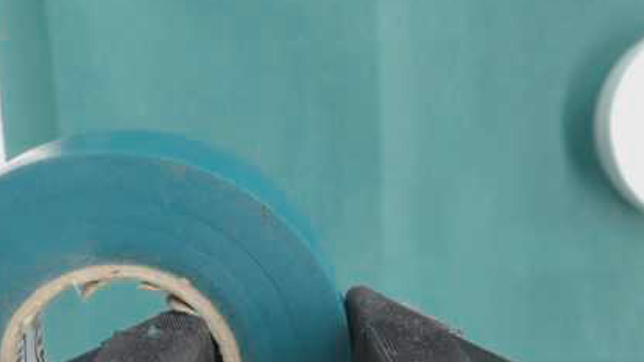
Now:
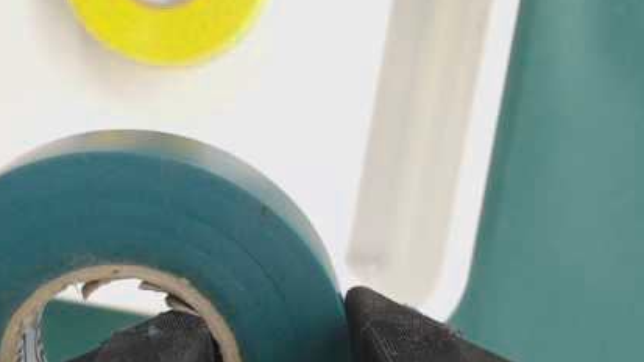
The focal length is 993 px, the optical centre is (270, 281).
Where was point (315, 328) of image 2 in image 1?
moved
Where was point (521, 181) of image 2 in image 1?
[69, 88]
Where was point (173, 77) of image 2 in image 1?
out of view
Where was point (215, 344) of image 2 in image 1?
moved
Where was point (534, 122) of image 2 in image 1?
[65, 28]
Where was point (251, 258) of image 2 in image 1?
moved
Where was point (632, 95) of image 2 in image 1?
out of view
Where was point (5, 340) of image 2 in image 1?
moved
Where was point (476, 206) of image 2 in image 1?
out of view
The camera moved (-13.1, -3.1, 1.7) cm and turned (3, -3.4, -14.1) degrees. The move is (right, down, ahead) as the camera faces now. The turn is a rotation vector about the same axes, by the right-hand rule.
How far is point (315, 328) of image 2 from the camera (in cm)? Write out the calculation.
Match in image 1: it moved, so can't triangulate
Estimated depth: about 14.9 cm
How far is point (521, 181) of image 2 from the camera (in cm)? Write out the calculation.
Match in image 1: (69, 88)
Lens distortion: small
Corrected for the turn = (69, 88) rotated by (-3, 3.4, 14.1) degrees = (176, 107)
Parallax in x = 176 - 521 = -345 px
Pixels from centre = 176 - 270 = -94 px
Depth = (focal length * move right - pixels from centre * move ahead) / parallax = (993 * (-13.1) - (-94) * 1.7) / (-345) = (-13008.3 - (-159.8)) / (-345) = -12848.5 / (-345) = 37.2 cm
